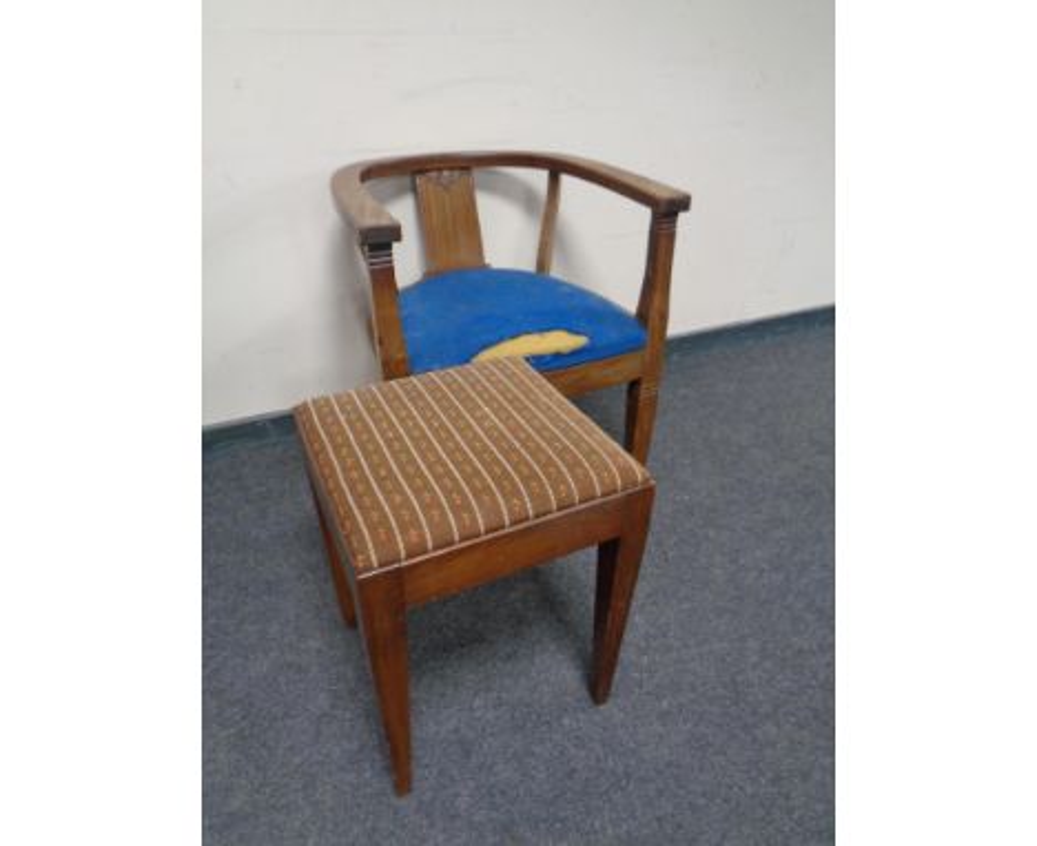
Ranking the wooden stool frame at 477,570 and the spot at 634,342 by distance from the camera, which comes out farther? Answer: the spot at 634,342
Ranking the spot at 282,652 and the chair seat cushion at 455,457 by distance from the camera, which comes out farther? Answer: the spot at 282,652
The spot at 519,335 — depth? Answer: approx. 1.26 m
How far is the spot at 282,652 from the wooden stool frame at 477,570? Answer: approx. 0.53 m
